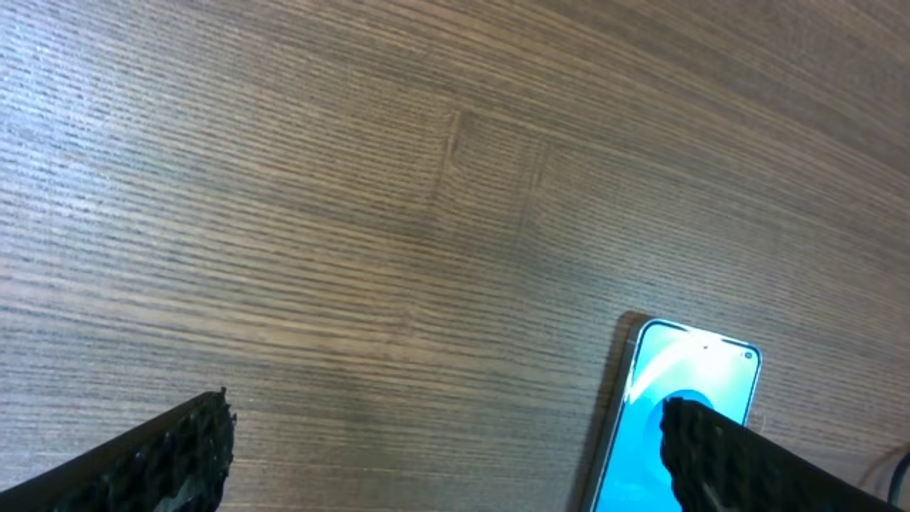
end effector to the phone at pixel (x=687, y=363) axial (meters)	0.09
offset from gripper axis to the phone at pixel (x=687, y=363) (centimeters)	right by 10, then down by 6
